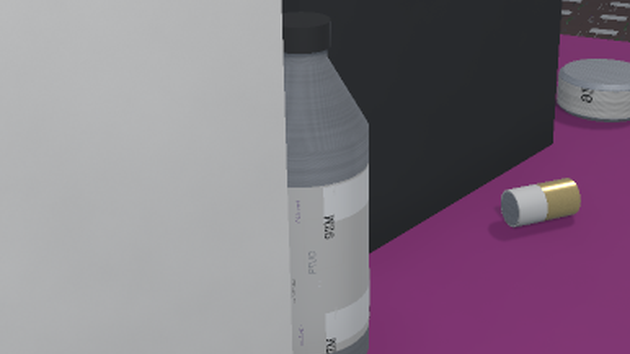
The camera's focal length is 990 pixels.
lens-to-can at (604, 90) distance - 84 cm.
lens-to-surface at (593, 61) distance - 90 cm.
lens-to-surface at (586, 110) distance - 85 cm.
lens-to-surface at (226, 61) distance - 34 cm.
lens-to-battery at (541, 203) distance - 67 cm.
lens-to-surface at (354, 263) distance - 51 cm.
